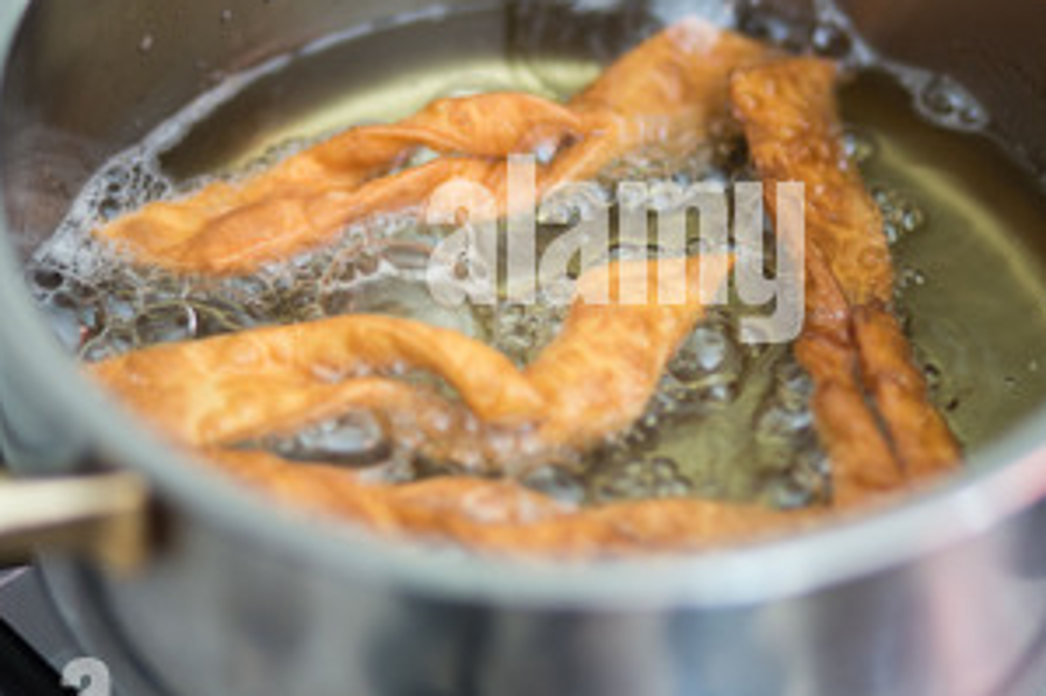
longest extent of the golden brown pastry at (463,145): 125 millimeters
